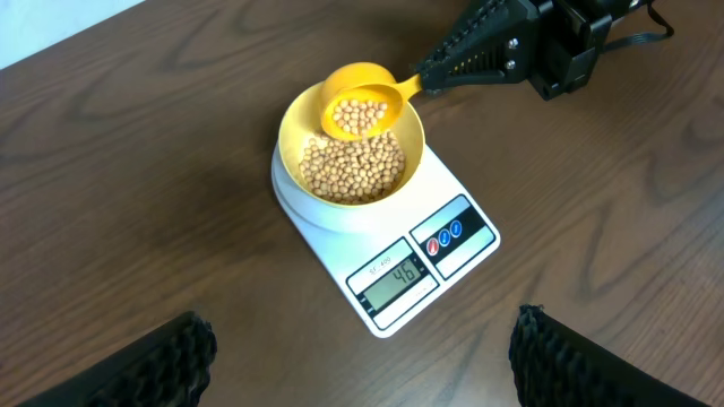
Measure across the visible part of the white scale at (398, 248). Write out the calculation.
Actual size ~ 15.0 cm
Opposite edges: (317, 253), (440, 161)
Size in the image = sqrt((440 - 317)**2 + (253 - 161)**2) = 154 px
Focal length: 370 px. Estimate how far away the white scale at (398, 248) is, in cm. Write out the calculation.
Depth = focal length * actual size / size in the image = 370 * 15.0 / 154 = 36.0 cm
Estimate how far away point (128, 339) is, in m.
0.315
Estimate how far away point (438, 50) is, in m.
0.250
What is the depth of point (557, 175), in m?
0.395
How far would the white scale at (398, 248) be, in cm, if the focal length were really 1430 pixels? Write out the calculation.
Depth = focal length * actual size / size in the image = 1430 * 15.0 / 154 = 139.3 cm
